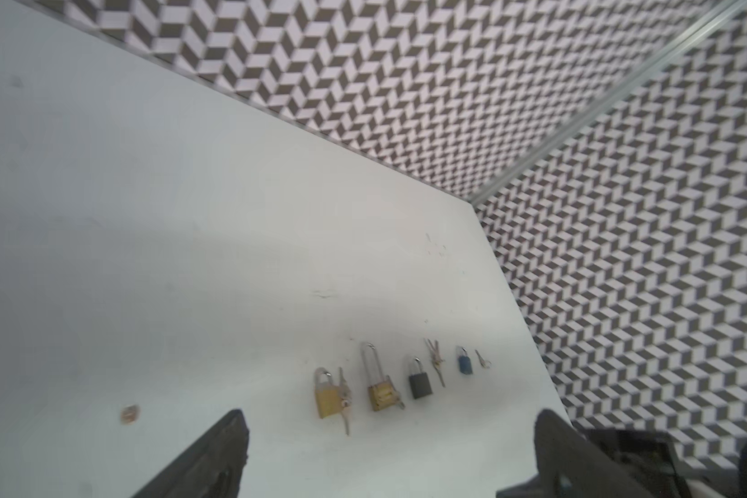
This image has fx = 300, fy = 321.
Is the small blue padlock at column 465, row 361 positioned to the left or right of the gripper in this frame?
For the small blue padlock at column 465, row 361, it's right.
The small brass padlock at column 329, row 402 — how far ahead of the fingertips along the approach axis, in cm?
Looks like 15.4 cm.
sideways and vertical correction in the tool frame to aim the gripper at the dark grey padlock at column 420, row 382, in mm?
Aligning the claw with the dark grey padlock at column 420, row 382 in the gripper's own frame takes 48 mm right and 241 mm down.
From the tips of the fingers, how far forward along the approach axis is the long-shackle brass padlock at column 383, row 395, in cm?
Estimated 18.9 cm.
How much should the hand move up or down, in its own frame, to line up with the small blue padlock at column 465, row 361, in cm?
The up/down offset of the small blue padlock at column 465, row 361 from the tool axis, in gripper coordinates, is 28.9 cm down.
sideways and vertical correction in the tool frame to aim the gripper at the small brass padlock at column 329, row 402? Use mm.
The in-plane displacement from the gripper axis to the small brass padlock at column 329, row 402 amounts to 57 mm left and 180 mm down.
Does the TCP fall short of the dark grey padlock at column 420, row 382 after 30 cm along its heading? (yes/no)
no
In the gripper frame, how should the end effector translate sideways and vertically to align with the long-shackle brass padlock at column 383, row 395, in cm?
The in-plane displacement from the gripper axis to the long-shackle brass padlock at column 383, row 395 amounts to 0.1 cm left and 21.2 cm down.
